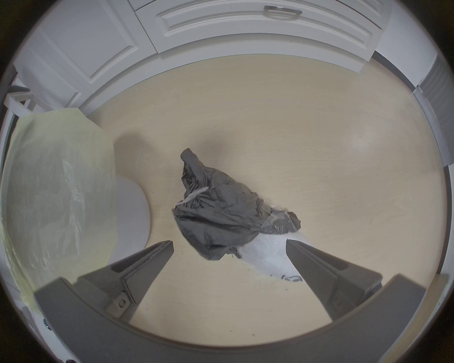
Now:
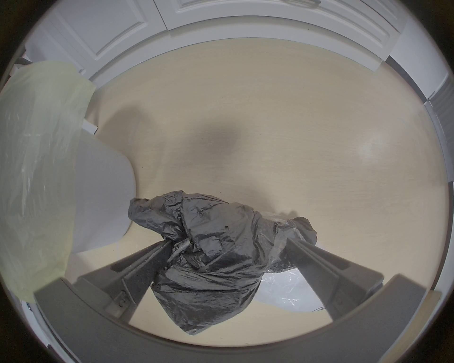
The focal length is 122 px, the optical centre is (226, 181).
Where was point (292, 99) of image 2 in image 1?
[277, 122]
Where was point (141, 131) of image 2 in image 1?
[147, 158]
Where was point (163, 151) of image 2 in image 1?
[170, 178]
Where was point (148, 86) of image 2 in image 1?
[147, 112]
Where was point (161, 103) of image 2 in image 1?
[162, 132]
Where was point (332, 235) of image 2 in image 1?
[315, 237]
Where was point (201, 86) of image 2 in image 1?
[196, 115]
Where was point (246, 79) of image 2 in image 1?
[236, 105]
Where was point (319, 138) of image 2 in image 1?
[301, 157]
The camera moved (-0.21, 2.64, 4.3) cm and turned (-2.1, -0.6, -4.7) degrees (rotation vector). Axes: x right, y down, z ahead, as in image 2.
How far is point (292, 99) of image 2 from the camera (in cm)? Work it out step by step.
Same point in image 1: (277, 122)
Lens distortion: too large to triangulate
Depth: about 17.6 cm
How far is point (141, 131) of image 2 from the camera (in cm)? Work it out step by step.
Same point in image 1: (147, 158)
Lens distortion: too large to triangulate
Depth: about 20.9 cm
